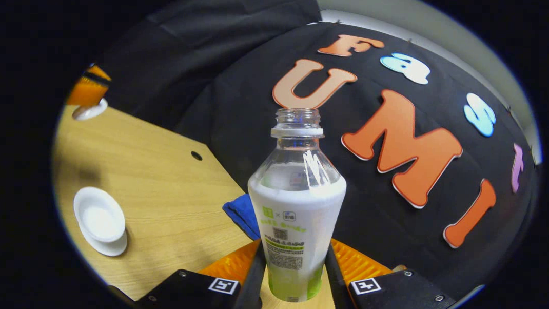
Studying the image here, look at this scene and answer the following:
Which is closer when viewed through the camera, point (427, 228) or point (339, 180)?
point (339, 180)

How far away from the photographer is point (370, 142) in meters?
0.410

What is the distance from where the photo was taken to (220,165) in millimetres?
645

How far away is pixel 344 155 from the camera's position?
1.439 ft

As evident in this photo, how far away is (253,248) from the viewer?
0.381 ft

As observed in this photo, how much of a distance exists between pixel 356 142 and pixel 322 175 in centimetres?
40.8

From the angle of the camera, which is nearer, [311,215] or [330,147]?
[311,215]

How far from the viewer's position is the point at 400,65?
44.4cm

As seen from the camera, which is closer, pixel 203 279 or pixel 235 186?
pixel 203 279

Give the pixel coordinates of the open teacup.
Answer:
[99,220]

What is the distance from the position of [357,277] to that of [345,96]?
0.564 m

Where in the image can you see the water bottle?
(296,206)

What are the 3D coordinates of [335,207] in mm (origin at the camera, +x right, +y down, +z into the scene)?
(33, 32, 81)

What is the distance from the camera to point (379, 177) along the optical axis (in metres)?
0.374

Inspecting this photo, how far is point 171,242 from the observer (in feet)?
0.625

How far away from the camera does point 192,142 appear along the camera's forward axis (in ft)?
2.094

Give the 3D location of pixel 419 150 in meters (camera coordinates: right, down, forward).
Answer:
(0.409, -0.026, 0.331)

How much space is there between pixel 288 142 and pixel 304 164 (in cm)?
1.6

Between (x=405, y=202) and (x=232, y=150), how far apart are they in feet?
2.080
